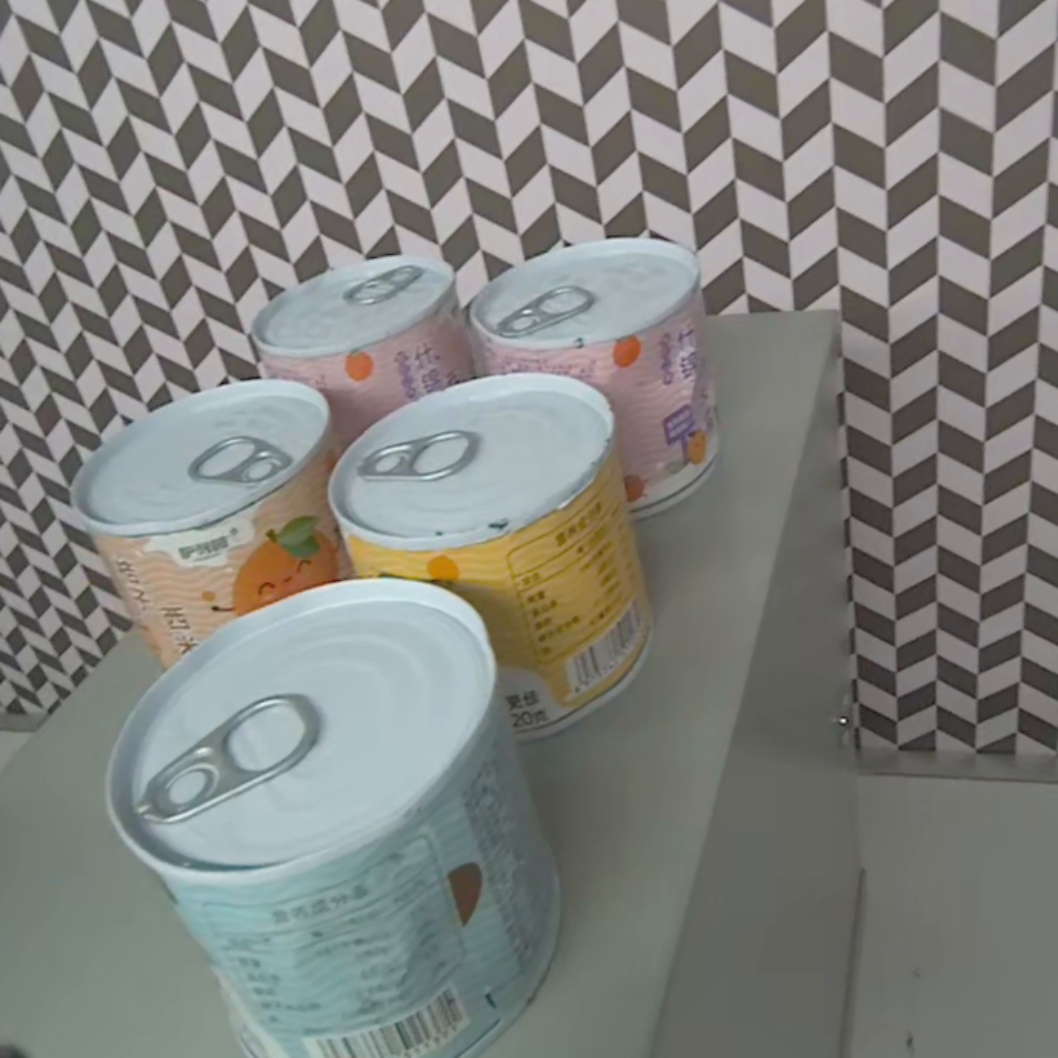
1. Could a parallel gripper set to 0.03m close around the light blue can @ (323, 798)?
Nope
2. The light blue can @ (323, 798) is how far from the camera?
About 0.175m
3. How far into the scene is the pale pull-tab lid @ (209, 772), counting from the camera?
About 0.186m
